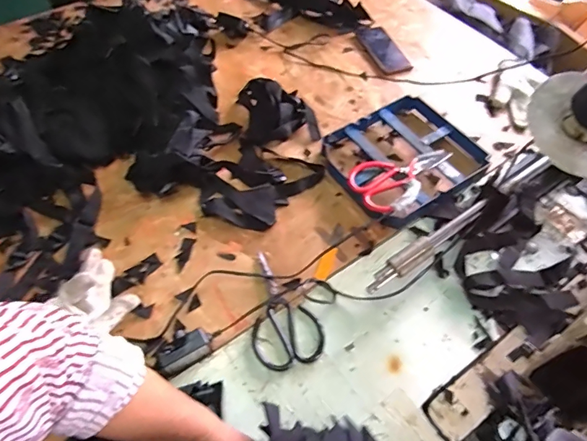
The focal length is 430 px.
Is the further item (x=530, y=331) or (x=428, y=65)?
(x=428, y=65)

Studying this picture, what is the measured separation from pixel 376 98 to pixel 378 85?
4.6 cm

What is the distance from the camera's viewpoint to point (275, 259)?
69.9cm

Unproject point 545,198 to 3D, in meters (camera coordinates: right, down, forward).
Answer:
(0.450, -0.039, 0.766)

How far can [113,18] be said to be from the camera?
842 mm

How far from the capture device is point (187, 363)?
0.590 metres

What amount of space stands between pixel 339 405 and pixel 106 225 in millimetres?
478

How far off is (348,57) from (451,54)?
0.246 metres

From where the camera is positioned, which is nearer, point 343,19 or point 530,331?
point 530,331

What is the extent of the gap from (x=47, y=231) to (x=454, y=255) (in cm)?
67.6

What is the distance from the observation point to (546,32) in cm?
125.3

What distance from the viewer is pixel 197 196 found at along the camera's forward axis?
0.767 m

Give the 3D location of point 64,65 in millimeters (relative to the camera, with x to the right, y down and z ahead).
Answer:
(-462, -314, 869)

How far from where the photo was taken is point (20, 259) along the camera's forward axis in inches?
27.03

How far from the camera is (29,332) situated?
33.1 centimetres

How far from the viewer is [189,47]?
0.828m

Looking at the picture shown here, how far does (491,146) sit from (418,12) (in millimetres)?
489

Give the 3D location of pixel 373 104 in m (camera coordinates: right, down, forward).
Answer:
(0.168, -0.244, 0.909)

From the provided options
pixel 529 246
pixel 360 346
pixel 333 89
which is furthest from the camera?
pixel 333 89

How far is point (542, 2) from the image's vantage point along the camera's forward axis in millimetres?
1974

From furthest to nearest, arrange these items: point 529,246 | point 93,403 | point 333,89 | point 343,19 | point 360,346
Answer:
point 343,19, point 333,89, point 529,246, point 360,346, point 93,403

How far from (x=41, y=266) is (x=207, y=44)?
0.507m

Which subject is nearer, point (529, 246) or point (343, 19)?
point (529, 246)
